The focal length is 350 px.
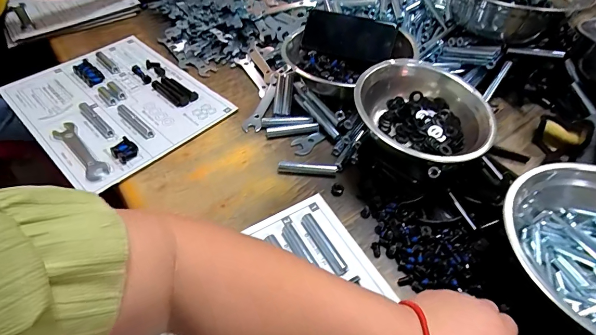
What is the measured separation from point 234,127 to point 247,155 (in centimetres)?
7.3

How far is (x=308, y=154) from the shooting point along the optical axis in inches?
22.33

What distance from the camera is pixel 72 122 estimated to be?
602 millimetres

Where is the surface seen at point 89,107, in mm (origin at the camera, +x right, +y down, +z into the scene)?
(-365, -104, 619)

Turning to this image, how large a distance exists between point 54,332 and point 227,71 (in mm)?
598

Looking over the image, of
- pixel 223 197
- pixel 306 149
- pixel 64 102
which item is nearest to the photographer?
pixel 223 197

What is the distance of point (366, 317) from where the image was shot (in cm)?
28.5

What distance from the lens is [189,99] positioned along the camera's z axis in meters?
0.640

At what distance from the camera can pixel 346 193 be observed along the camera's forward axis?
514 mm

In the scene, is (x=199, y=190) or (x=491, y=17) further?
(x=491, y=17)

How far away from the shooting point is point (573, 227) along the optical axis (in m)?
0.406

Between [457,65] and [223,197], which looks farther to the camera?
[457,65]

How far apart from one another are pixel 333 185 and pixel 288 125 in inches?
5.73

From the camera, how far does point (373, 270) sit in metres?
0.434

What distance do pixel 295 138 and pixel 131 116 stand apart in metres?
0.282

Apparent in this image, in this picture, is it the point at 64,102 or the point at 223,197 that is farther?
the point at 64,102

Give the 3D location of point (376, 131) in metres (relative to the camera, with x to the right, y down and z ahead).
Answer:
(0.100, -0.046, 0.449)

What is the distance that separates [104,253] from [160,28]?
0.745 metres

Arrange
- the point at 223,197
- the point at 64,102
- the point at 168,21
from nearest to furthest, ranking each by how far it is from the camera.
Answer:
the point at 223,197 < the point at 64,102 < the point at 168,21

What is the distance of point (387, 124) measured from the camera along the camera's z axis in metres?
0.526

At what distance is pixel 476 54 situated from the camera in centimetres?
65.7

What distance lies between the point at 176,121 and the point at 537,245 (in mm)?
548

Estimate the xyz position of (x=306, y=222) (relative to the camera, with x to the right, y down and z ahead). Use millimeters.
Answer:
(11, 73, 467)
